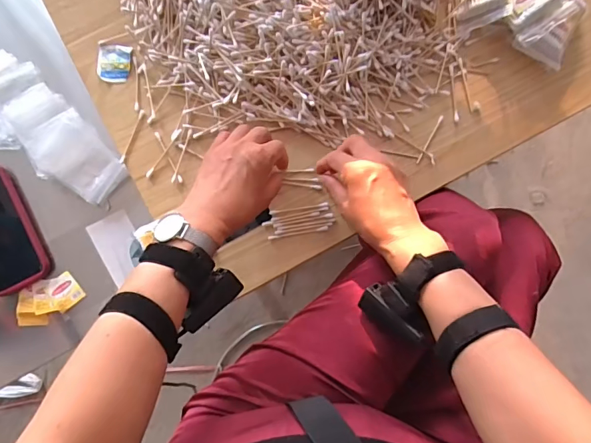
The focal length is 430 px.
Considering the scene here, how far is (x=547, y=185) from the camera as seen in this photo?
1.131m

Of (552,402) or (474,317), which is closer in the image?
(552,402)

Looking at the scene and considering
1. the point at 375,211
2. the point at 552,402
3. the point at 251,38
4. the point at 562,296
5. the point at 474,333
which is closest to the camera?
the point at 552,402

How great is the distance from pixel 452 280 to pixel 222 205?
0.742 ft

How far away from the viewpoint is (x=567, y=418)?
0.988ft

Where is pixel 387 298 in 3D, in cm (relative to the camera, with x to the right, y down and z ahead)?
(9.0, 7.5, 41.4)

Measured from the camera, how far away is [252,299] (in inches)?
41.45

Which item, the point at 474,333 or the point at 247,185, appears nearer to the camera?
the point at 474,333

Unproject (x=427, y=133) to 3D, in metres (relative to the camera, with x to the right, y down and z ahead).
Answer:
(0.169, -0.113, 0.546)

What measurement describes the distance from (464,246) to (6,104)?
0.629 metres

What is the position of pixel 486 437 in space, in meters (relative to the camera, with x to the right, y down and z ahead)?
(0.155, 0.175, 0.345)

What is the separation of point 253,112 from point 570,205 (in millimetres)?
986

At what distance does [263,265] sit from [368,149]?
18.7 cm

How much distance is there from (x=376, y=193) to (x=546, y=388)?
217mm

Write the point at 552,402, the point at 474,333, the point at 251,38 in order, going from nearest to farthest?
the point at 552,402 → the point at 474,333 → the point at 251,38

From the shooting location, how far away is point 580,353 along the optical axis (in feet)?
3.534

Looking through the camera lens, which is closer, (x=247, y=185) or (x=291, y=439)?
(x=291, y=439)

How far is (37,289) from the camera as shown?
577 mm

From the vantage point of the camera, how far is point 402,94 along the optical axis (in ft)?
1.788

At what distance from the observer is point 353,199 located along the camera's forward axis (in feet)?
1.437

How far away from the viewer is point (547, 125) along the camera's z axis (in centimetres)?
54.6

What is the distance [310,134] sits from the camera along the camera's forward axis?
1.744 feet

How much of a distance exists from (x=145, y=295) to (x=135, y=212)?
263 millimetres
